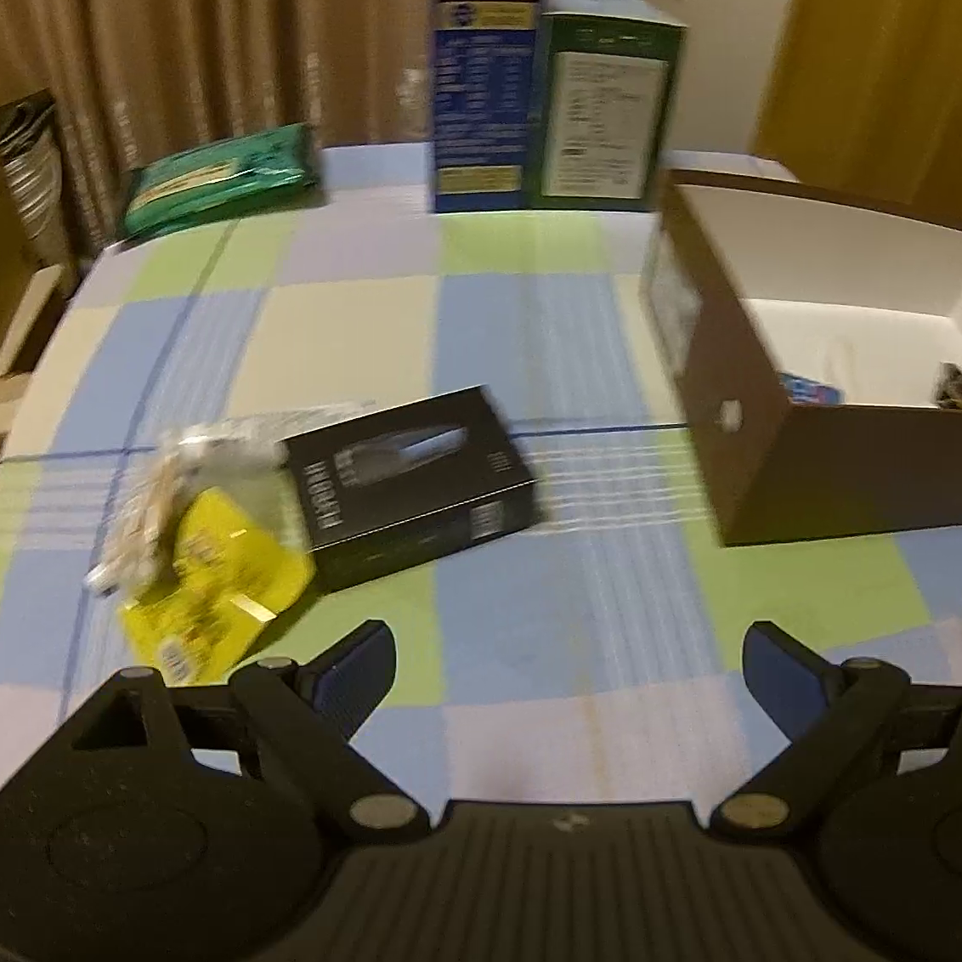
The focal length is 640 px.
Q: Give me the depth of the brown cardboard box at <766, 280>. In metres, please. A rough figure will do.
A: 0.51
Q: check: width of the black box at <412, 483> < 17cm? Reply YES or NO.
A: YES.
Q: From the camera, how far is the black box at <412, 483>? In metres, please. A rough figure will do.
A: 0.32
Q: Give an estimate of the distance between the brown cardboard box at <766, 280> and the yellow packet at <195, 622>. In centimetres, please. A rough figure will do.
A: 49
